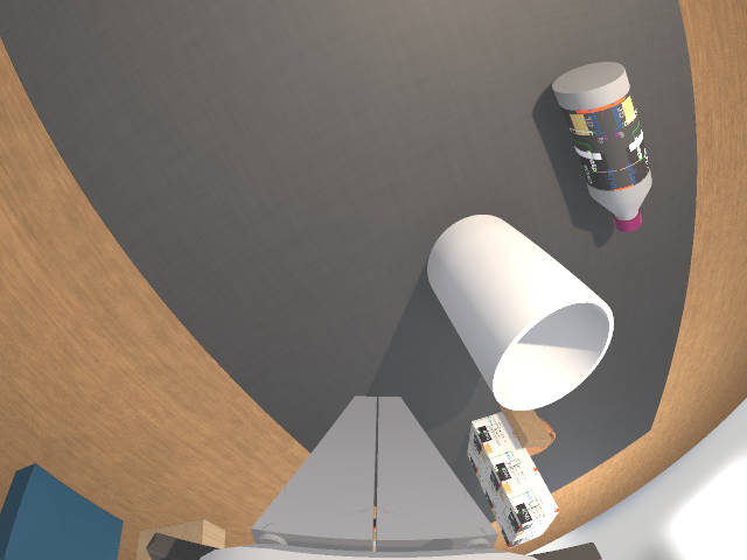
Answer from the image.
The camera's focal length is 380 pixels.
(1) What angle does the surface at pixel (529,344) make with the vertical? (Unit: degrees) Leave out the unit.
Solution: 0
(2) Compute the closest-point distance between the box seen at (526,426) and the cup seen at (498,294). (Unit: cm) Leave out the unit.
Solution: 17.5
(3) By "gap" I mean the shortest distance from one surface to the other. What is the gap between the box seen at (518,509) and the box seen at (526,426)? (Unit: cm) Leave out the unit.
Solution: 0.9
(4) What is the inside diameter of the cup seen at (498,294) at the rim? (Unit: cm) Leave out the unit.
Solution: 8.8
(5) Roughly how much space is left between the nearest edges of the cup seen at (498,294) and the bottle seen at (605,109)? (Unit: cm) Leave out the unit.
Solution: 7.7
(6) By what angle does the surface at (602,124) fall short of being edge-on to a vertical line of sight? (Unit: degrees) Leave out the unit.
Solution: 50
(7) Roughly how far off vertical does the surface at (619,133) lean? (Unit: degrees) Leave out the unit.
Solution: 70
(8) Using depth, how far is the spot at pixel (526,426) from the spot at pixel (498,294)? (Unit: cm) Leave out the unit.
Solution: 28.0
